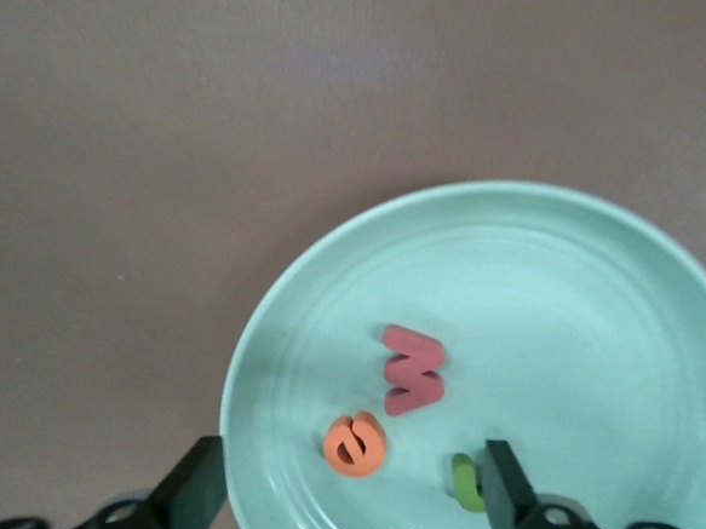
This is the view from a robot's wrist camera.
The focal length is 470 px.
Is a green plate visible? (yes/no)

yes

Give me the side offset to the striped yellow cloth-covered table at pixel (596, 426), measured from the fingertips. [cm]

I can't find the striped yellow cloth-covered table in this picture.

